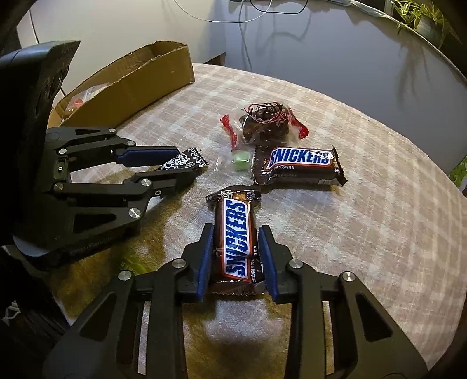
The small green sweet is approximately 1.5 centimeters in width.
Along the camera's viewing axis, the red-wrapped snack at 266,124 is 14.8 centimeters out.
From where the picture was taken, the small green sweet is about 14.9 centimeters away.
